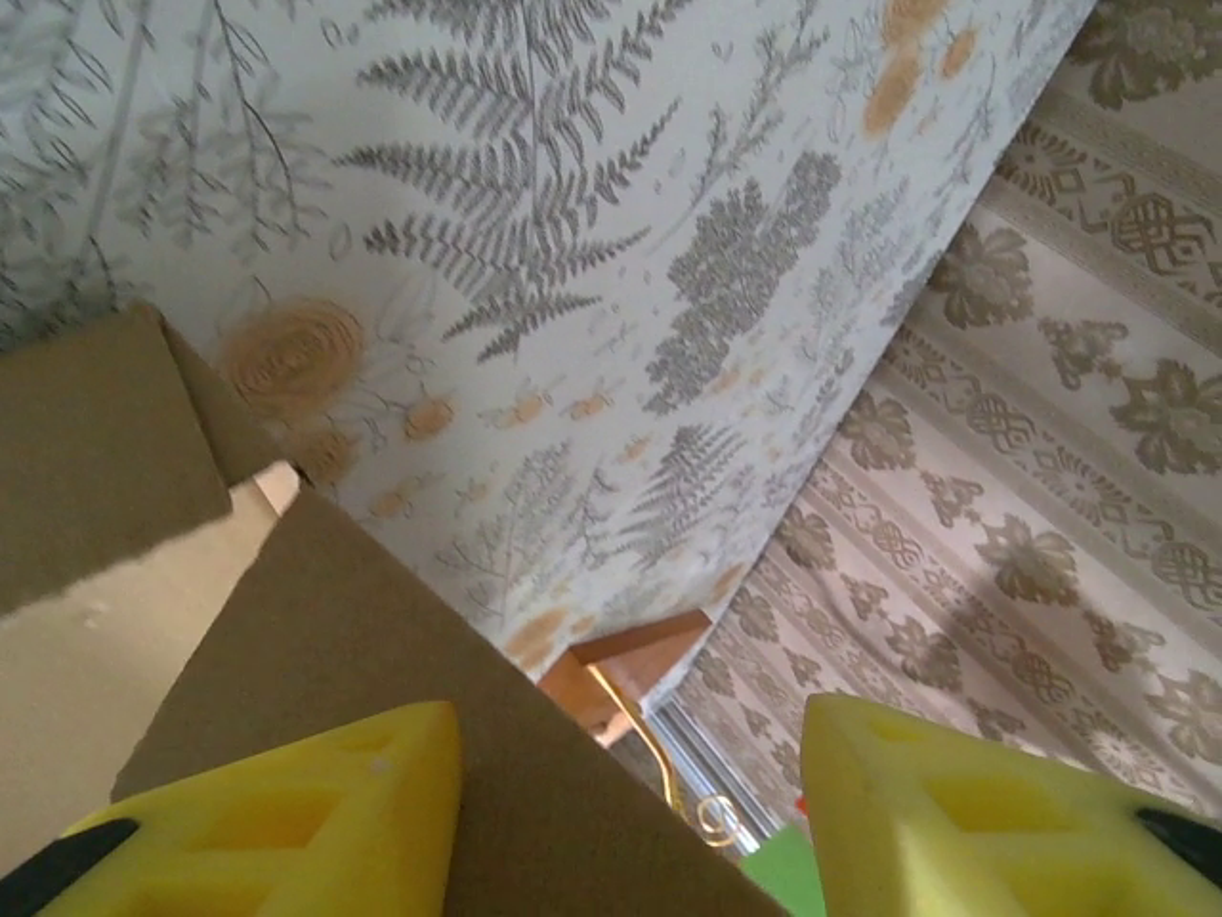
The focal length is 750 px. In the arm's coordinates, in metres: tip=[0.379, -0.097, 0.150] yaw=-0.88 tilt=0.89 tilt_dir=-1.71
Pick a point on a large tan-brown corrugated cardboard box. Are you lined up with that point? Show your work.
Large tan-brown corrugated cardboard box: pixel (155, 524)
Going straight down, the gripper lands at: (189, 187)
Error right in the image ≈ -0.036 m
Error up in the image ≈ -0.006 m
Image right, in the arm's axes = (cos(yaw), sin(yaw)) = (cos(-0.88), sin(-0.88)) = (0.637, -0.771)
Image up, in the arm's axes = (-sin(yaw), cos(yaw)) = (0.771, 0.637)
Move = error right · image right + error up · image up = -0.036 · (0.637, -0.771) + (-0.006) · (0.771, 0.637) = (-0.028, 0.024) m
Goal = tip + move = (0.379, -0.097) + (-0.028, 0.024) = (0.351, -0.073) m
Distance to move = √((-0.028)² + 0.024²) = 0.037 m
Lined up (within 0.02 m)? 0.037 ≥ 0.02, so no
